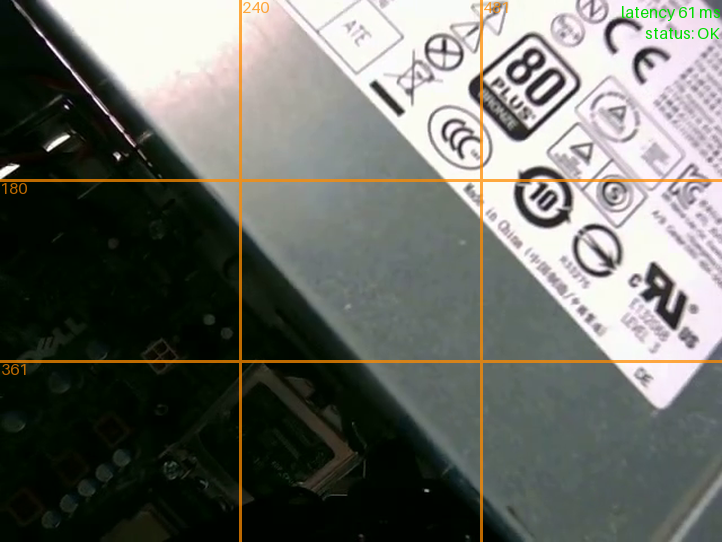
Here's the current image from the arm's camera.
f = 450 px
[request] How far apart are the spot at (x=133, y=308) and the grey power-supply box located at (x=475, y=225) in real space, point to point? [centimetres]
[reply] 16.3
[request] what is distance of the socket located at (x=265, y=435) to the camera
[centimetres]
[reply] 17.4
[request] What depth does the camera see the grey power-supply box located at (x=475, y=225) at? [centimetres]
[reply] 4.8
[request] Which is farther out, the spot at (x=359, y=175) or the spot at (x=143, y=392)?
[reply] spot at (x=143, y=392)
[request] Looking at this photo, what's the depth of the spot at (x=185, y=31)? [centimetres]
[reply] 4.7
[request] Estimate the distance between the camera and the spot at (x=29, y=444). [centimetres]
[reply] 16.1
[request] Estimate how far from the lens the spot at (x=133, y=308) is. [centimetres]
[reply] 17.4
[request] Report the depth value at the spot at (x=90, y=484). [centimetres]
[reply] 15.7
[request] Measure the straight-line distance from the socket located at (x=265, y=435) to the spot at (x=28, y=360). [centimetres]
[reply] 9.3
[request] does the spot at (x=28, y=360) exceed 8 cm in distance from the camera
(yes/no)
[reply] yes
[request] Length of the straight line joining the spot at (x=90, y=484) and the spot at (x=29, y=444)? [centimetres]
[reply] 2.8
